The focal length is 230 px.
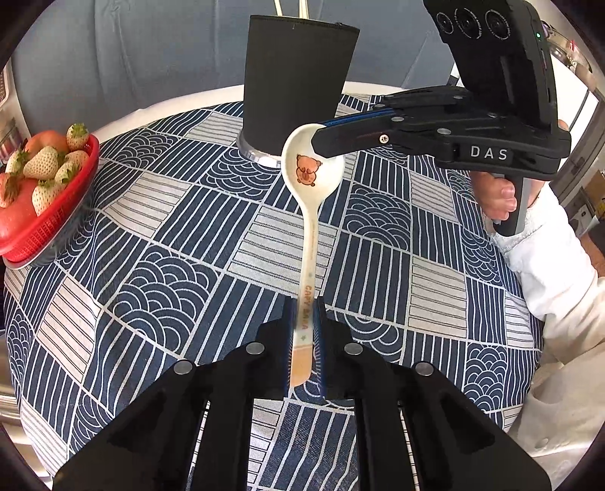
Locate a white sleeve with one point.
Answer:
[548, 264]

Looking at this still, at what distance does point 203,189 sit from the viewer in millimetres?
207

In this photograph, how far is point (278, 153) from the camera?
0.231 m

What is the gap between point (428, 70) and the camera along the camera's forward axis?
1.612 ft

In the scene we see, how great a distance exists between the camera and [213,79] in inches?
12.51

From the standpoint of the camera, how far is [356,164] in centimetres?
26.7

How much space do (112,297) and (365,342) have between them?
0.649 feet

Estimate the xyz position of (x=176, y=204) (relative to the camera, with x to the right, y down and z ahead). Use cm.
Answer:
(-11.7, -3.9, 19.3)

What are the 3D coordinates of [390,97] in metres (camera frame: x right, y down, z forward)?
(0.064, -0.107, 0.134)

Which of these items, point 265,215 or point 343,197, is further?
point 343,197

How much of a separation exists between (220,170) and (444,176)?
322mm

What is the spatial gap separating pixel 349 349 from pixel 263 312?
0.300 feet

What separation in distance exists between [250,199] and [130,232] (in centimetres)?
11.9

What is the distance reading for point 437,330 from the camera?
0.166 meters

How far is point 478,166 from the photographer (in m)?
0.069

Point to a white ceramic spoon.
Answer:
(308, 234)

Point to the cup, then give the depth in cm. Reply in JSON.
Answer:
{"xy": [299, 87], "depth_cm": 17.1}

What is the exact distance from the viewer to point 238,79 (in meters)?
0.344

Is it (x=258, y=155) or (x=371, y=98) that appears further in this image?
(x=371, y=98)

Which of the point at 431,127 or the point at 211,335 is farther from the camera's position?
the point at 211,335
